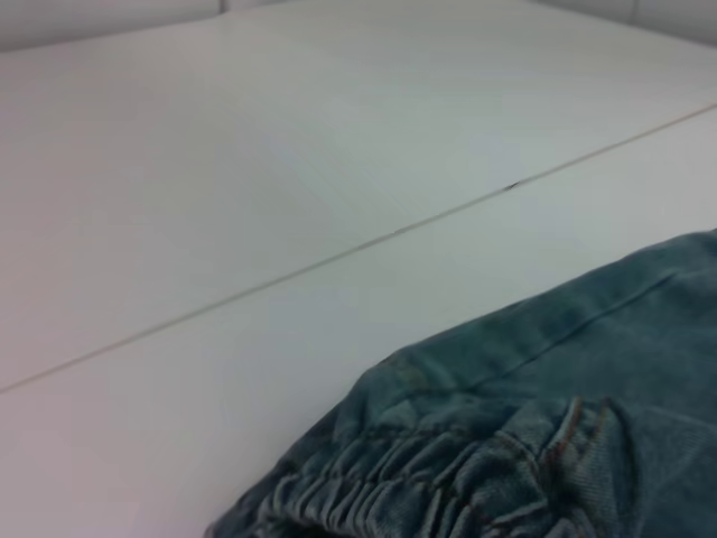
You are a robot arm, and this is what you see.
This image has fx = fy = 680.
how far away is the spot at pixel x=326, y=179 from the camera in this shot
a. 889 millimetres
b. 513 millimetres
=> b
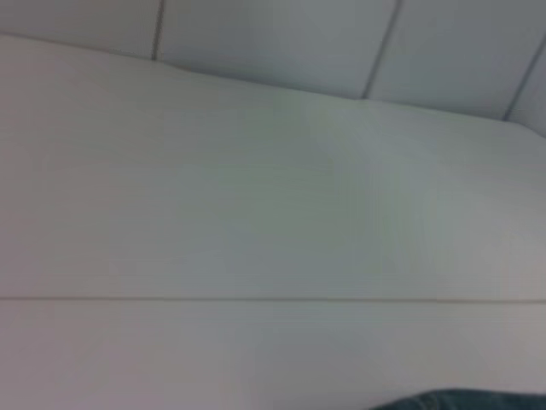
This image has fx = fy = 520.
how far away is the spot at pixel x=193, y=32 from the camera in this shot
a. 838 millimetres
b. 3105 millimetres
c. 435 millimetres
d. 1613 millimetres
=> a
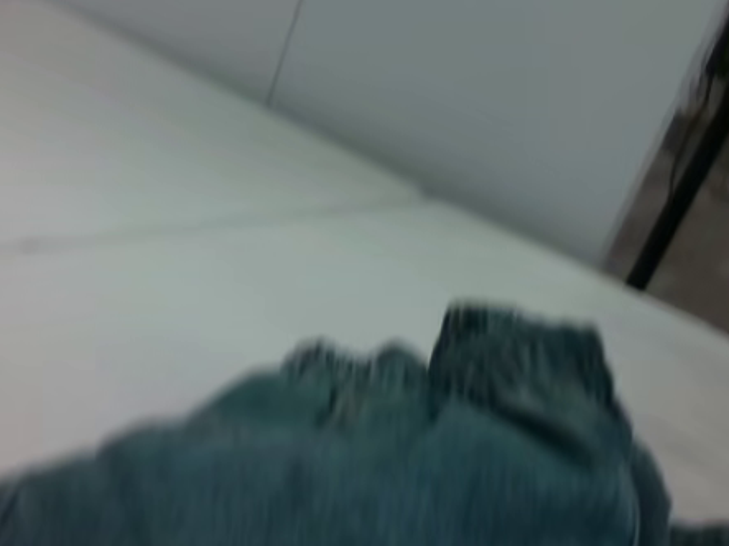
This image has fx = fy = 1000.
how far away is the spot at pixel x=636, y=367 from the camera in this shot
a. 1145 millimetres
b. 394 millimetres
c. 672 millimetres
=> c
